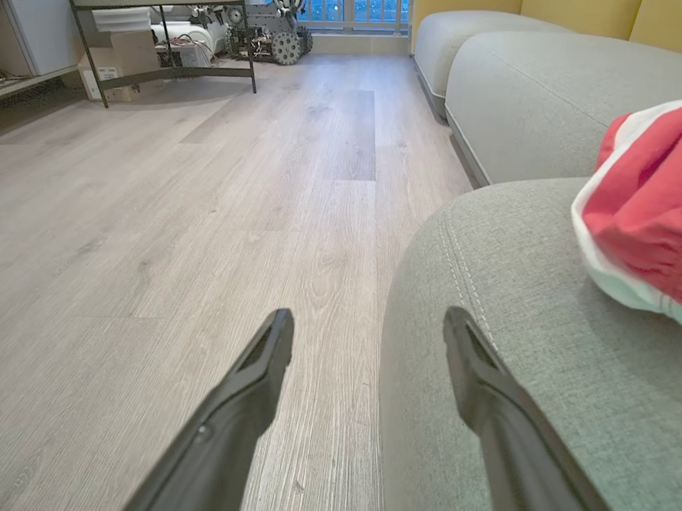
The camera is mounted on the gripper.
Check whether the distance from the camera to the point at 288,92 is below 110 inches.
yep
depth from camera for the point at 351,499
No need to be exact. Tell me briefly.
Roughly 18 inches from the viewpoint.
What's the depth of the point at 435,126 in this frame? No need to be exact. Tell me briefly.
Estimated at 63 inches.
